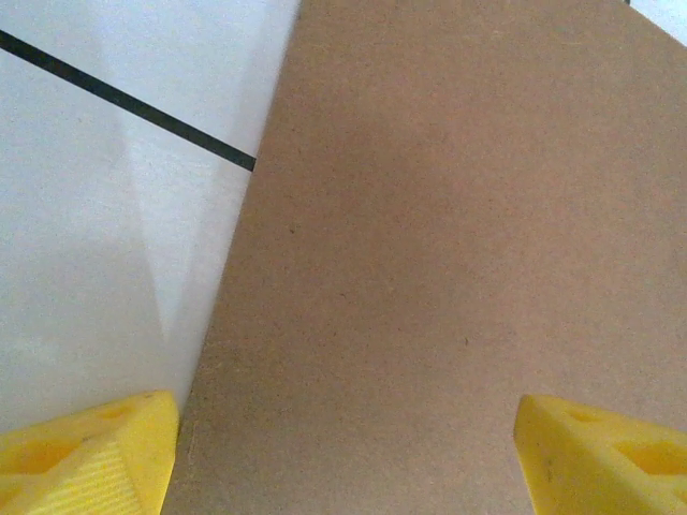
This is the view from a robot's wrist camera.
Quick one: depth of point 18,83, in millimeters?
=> 93 millimeters.
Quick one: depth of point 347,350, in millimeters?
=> 109 millimeters.
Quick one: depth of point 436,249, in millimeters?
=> 123 millimeters.
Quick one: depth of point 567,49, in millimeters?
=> 160 millimeters.
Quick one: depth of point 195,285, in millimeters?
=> 101 millimeters.
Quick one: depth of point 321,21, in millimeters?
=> 123 millimeters.
